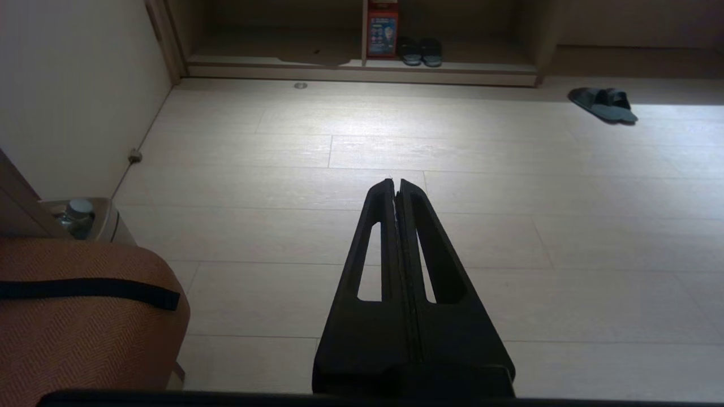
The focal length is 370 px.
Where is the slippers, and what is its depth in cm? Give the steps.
Position in the image: (603, 104)
Opposite edges: (573, 103), (630, 107)
Span in pixels = √((630 - 573)² + (107 - 103)²) = 57 px
Real span ≈ 22.9 cm
Distance from the camera = focal length · real span / span in pixels = 370 · 22.9 / 57 = 148.6 cm
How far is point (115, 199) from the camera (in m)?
1.09
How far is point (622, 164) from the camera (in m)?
1.28
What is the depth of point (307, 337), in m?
0.79
